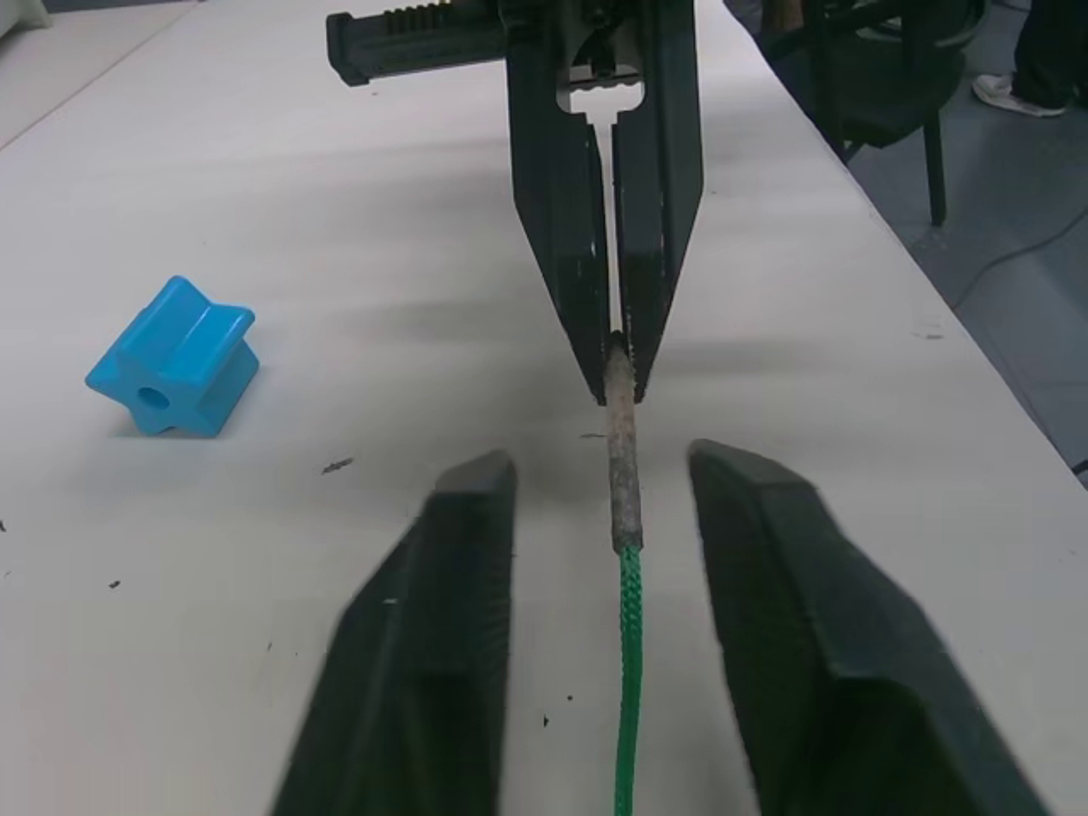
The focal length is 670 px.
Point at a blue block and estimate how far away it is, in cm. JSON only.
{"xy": [172, 357], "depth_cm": 16.0}
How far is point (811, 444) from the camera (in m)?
0.150
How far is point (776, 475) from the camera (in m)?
0.081
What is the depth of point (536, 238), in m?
0.120
